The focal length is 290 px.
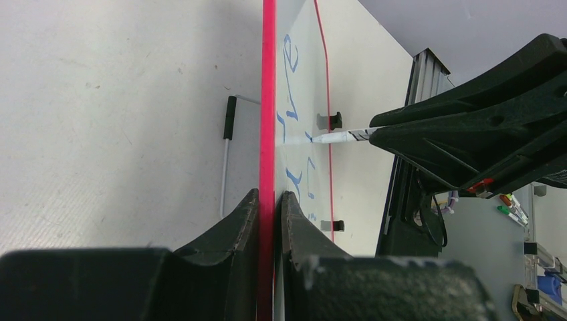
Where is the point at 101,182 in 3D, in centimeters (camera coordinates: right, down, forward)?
(-16.8, 1.7, 26.7)

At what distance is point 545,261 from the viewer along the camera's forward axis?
30.17 inches

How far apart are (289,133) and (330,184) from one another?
26.9 centimetres

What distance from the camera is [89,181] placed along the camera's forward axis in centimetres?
26.2

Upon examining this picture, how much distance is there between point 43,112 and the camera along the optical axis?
0.827 ft

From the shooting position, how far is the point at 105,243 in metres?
0.261

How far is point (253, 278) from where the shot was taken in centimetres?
10.2

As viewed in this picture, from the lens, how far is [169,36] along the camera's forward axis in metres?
0.326

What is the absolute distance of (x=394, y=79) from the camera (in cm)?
55.8

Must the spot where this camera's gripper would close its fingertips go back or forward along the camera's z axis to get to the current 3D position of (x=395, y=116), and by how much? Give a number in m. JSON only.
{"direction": "forward", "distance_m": 0.070}

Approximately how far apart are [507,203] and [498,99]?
0.696 meters

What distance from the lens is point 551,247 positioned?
2.788 feet

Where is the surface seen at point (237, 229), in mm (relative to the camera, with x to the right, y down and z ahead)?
(-14, 21, 92)

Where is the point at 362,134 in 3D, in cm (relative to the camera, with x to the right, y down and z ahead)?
(6.4, -2.3, 22.9)

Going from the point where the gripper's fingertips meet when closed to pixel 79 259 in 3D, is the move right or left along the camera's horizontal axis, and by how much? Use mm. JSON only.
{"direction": "left", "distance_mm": 19}

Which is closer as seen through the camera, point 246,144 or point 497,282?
point 246,144

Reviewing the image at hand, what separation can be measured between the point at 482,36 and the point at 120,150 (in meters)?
0.694

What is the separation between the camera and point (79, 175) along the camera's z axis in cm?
25.9

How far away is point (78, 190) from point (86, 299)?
27.7cm

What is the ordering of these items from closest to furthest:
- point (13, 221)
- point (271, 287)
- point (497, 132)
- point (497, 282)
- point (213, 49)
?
point (271, 287), point (497, 132), point (13, 221), point (213, 49), point (497, 282)

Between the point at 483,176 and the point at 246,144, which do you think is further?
the point at 246,144

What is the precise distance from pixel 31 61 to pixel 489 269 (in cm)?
84.6

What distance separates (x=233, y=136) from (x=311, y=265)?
32.6cm

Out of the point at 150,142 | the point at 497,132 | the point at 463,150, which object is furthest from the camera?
the point at 150,142

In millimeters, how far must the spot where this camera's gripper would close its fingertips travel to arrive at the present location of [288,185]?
10

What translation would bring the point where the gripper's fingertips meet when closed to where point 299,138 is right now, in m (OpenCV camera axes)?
(0.017, -0.034, 0.043)
